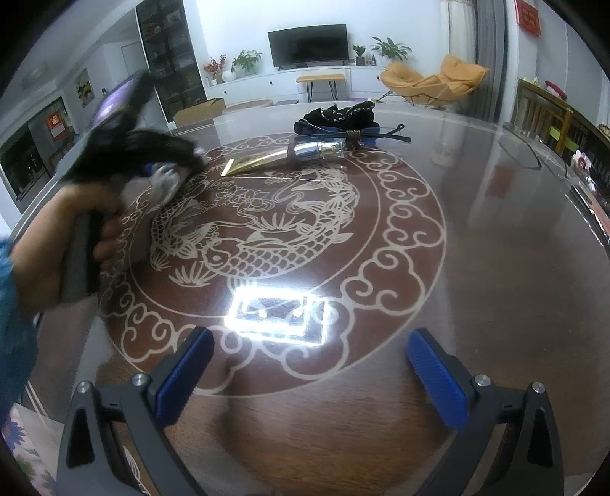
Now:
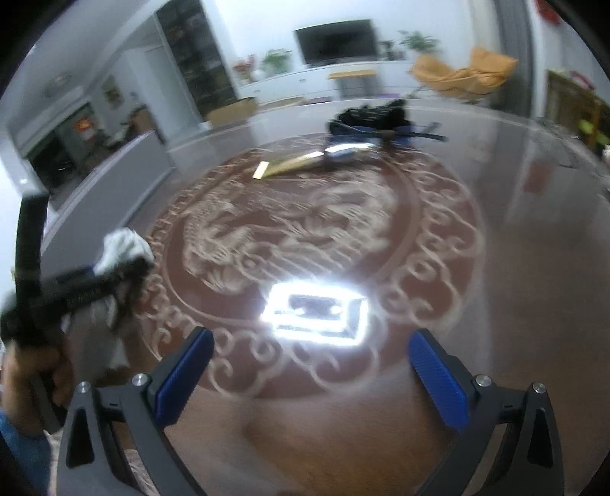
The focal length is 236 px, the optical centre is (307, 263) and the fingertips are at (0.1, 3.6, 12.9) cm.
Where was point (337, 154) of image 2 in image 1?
[303, 153]
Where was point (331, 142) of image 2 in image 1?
[298, 141]
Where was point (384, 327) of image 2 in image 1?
[352, 317]
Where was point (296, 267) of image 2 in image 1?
[263, 261]
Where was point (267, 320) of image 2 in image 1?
[234, 313]
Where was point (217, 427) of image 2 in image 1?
[190, 423]
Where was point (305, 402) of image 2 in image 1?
[279, 394]
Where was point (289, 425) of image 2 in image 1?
[264, 418]
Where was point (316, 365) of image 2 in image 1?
[286, 356]
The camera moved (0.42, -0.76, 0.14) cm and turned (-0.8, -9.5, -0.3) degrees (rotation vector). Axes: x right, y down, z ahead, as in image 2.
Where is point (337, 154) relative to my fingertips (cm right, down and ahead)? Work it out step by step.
Match in image 1: (303, 153)
Lens distortion: small
Corrected for the turn = (303, 153) rotated by (0.8, 9.5, 0.3) degrees = (343, 148)
Disparity in x = 343 - 337 = 6 px, too small to triangulate
Depth ≈ 23.9 cm
Right of the camera ≈ 3.3 cm
Down from the camera ≈ -12.0 cm
From the fingertips = (right, down, depth) - fingertips = (3.3, -12.0, 23.9) - (0.1, 3.6, 12.9) = (3.2, -15.6, 11.0) cm
Would closing now pinch that exact spot? no
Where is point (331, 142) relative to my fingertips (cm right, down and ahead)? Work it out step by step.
Match in image 1: (298, 141)
Lens distortion: too large to triangulate
Depth ≈ 24.9 cm
Right of the camera ≈ 2.8 cm
Down from the camera ≈ -14.2 cm
From the fingertips = (right, down, depth) - fingertips = (2.8, -14.2, 24.9) - (0.1, 3.6, 12.9) = (2.7, -17.8, 12.0) cm
Would closing now pinch that exact spot? no
